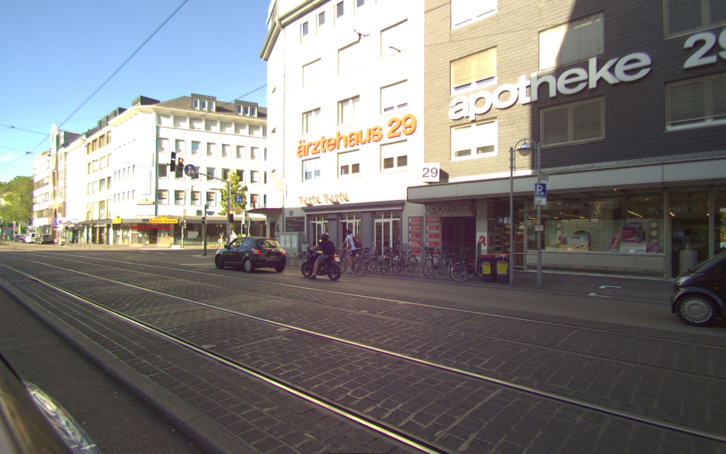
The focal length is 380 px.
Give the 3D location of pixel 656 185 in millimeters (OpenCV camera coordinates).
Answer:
(9049, -1172, 11388)

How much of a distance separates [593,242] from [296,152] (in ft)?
59.1

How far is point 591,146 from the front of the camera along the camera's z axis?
13892 mm

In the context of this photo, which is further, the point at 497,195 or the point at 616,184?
the point at 497,195

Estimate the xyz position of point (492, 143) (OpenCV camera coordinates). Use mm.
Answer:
(5898, -3468, 16453)

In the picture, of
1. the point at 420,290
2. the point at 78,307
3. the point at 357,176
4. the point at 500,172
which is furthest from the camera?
the point at 357,176

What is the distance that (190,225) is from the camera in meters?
45.4

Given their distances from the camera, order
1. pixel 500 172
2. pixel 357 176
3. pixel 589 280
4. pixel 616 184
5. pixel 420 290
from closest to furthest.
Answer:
pixel 420 290 < pixel 616 184 < pixel 589 280 < pixel 500 172 < pixel 357 176

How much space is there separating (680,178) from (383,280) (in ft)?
31.5

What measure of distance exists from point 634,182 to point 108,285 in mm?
16201

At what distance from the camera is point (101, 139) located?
184 ft

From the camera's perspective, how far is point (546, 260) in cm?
1486

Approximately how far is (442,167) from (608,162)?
21.9 feet

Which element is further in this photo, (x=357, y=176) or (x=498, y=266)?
(x=357, y=176)

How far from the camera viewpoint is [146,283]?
1144 centimetres

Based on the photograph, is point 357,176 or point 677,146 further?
point 357,176

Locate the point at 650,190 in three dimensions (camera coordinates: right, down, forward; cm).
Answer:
(992, -116, 1277)

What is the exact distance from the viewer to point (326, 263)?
13.2 m

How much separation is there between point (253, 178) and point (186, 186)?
8.25 meters

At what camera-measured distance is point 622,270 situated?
43.4 ft

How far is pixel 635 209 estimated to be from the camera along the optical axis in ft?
59.1

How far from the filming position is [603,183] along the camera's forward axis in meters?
12.3

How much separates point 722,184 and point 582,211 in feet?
26.0
